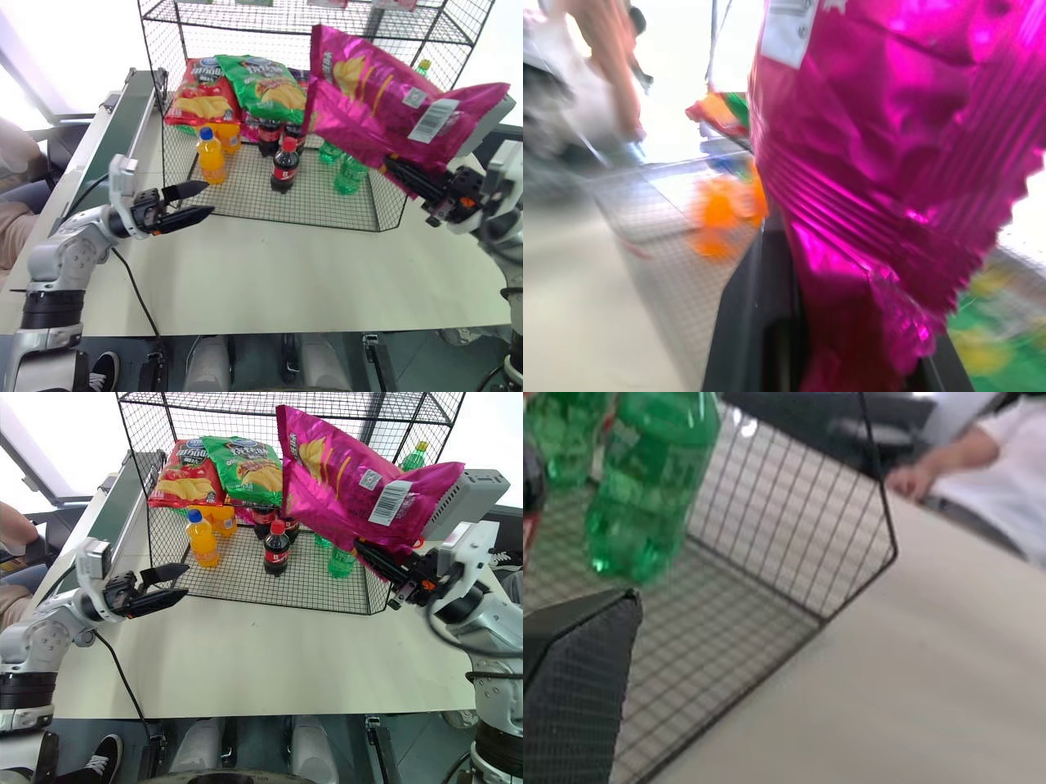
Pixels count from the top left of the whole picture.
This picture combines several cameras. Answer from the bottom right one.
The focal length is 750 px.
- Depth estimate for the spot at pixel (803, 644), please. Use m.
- Approximately 0.463 meters.
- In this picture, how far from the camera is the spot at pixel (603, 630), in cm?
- Approximately 9.1 centimeters.
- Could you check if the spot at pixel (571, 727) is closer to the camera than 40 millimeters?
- No.
